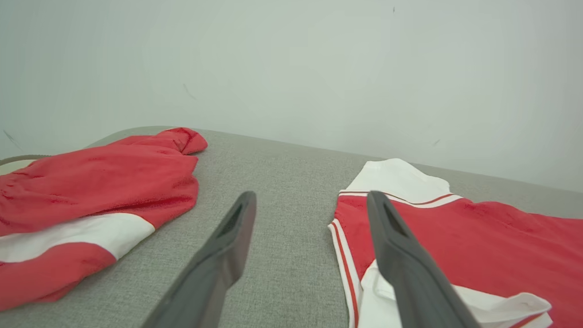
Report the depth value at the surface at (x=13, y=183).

Roughly 7.7 inches from the viewpoint.

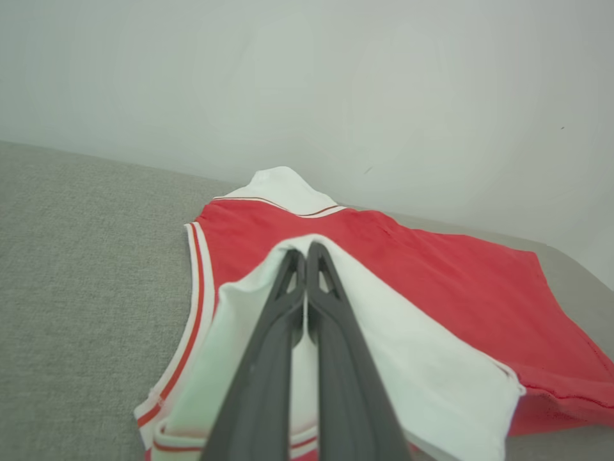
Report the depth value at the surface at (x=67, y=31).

Roughly 13.8 inches from the viewpoint.

